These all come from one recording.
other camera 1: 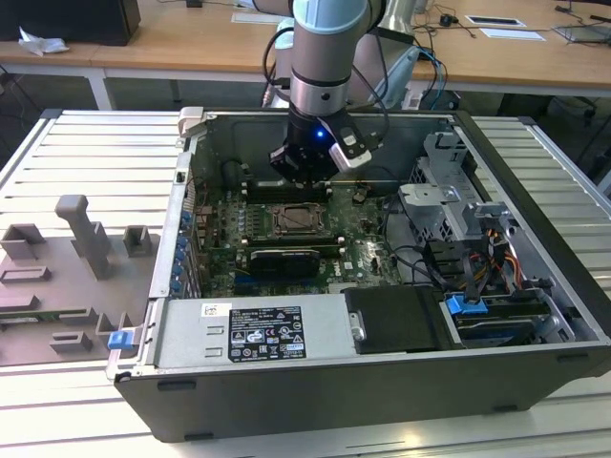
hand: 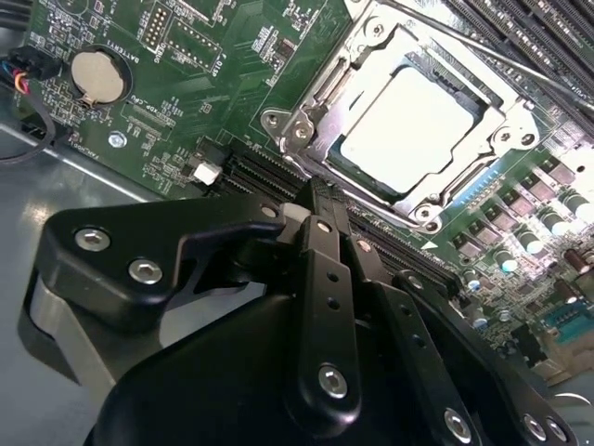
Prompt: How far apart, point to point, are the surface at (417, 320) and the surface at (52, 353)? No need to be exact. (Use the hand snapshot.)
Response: 83 mm

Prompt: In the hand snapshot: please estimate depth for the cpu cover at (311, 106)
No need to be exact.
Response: 146 mm

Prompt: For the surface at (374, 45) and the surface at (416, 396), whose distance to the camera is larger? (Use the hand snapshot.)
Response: The surface at (374, 45)

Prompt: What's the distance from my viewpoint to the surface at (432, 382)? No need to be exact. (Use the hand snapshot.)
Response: 72 mm

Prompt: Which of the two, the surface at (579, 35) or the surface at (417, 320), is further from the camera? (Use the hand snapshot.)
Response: The surface at (579, 35)

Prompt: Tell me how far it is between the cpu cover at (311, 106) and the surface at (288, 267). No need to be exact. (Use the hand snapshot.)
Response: 69 mm

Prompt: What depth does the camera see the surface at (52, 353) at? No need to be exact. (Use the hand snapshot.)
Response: 76 mm

